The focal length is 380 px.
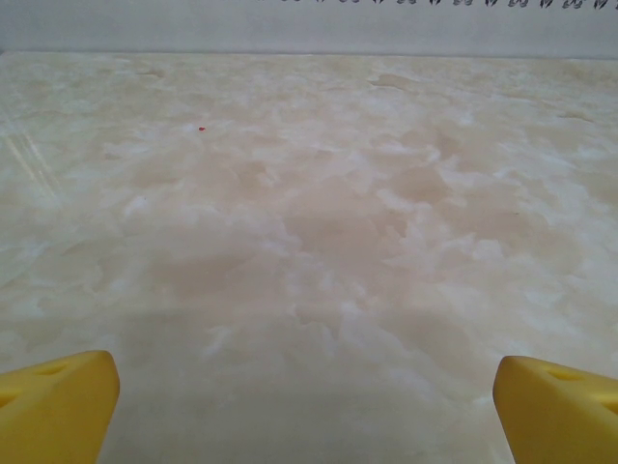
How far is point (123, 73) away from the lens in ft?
1.109

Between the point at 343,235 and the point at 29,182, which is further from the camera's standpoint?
the point at 29,182

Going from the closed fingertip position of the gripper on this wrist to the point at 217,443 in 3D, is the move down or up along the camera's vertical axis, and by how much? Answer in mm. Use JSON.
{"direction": "down", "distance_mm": 44}

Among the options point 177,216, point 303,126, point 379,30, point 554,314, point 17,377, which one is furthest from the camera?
point 379,30

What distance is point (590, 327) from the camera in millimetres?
181

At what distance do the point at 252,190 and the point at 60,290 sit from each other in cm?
11.6

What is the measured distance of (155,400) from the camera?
152 mm

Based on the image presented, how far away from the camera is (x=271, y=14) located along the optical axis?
39.2 cm

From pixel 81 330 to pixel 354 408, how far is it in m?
0.126

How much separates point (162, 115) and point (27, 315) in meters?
0.178

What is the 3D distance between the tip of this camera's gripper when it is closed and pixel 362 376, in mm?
77

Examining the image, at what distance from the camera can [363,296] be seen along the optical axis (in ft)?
0.619

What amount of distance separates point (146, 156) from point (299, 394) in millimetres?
190

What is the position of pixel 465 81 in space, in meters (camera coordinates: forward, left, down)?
(0.350, -0.152, -0.143)

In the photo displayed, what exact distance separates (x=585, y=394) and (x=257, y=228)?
0.557 feet

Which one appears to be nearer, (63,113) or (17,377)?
(17,377)

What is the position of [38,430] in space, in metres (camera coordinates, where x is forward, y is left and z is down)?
(0.068, 0.048, 0.035)

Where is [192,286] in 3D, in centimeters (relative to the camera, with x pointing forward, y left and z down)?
(18.9, 5.5, 2.6)

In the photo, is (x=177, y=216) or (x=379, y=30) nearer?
(x=177, y=216)

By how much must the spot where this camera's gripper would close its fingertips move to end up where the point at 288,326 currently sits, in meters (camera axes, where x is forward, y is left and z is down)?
(0.083, 0.007, 0.008)

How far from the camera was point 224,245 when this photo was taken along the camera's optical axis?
208mm

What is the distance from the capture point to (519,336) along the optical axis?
176mm

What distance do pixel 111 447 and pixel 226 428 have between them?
0.139ft

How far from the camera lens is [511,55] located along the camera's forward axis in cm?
43.2

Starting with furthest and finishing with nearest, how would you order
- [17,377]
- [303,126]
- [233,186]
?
[303,126]
[233,186]
[17,377]

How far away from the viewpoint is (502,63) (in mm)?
381

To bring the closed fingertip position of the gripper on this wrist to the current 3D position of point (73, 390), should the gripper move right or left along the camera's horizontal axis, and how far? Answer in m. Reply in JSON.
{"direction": "left", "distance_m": 0.048}
